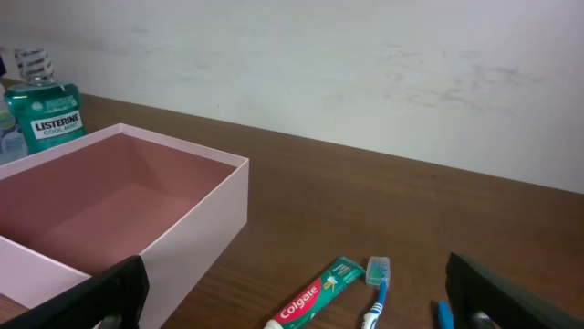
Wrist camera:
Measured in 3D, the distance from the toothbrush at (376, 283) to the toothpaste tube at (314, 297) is 7.1 cm.
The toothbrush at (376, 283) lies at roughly 30.2 cm from the camera.
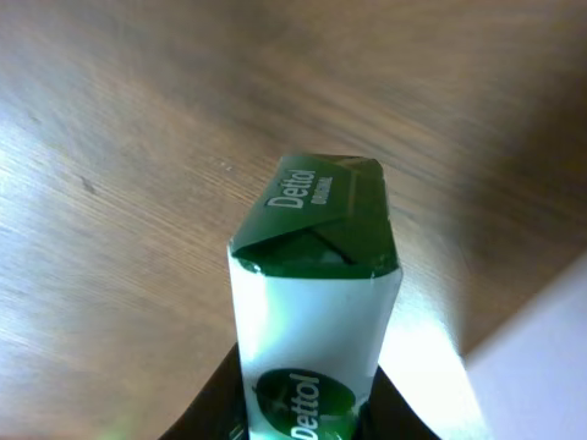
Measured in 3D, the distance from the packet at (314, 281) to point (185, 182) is 13.1 cm.
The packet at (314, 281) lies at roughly 5.6 cm from the camera.
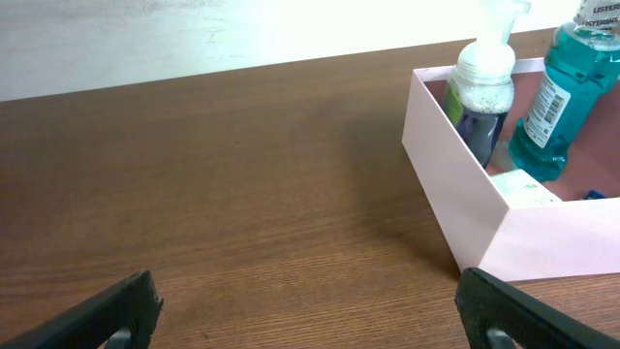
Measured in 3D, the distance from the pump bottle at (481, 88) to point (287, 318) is 23.9 cm.
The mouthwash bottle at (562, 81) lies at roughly 25.6 cm from the camera.
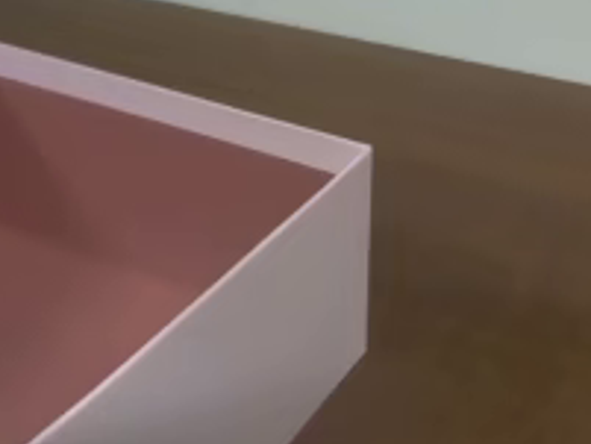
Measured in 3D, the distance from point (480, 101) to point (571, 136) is 6.9 cm.
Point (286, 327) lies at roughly 31.4 cm from the camera.
